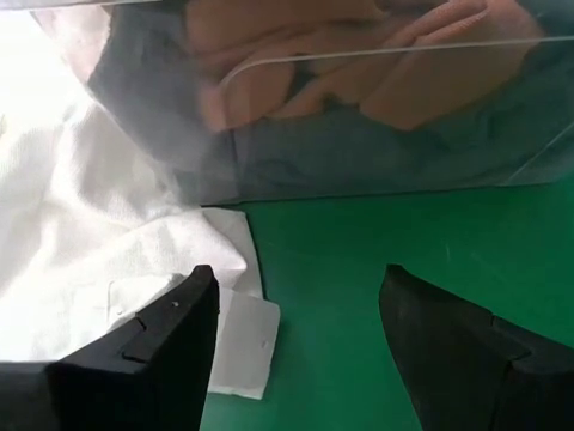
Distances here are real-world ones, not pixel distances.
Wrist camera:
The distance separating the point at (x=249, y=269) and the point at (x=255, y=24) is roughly 5.0 inches.
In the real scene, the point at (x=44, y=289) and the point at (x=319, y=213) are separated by 6.1 inches, point to point.
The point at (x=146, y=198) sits 8.7 inches from the camera.
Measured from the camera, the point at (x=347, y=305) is 7.9 inches away.
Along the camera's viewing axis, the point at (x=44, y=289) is 7.8 inches out.
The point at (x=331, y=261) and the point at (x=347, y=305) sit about 1.0 inches from each other.
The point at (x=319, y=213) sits 8.8 inches from the camera.
